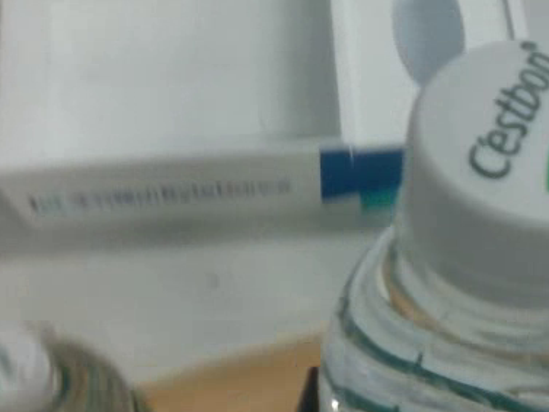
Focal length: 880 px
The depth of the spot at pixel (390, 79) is 490 mm.
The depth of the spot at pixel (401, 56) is 497 mm.
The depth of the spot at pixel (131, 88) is 587 mm.
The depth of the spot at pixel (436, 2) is 513 mm.
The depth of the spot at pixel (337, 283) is 517 mm.
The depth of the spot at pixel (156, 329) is 513 mm.
